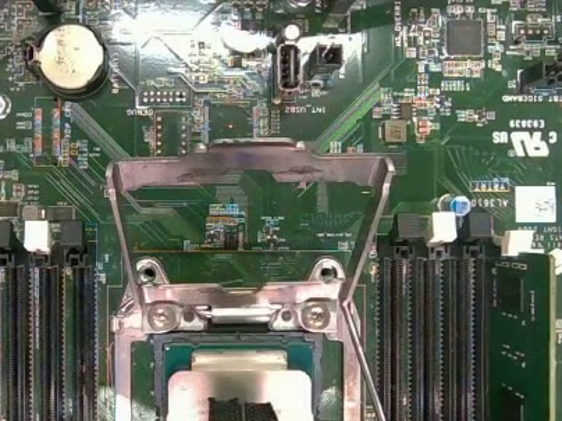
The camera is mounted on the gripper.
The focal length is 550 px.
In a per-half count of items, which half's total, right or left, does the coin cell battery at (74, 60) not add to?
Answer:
right
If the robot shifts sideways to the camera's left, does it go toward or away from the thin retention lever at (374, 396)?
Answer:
away from
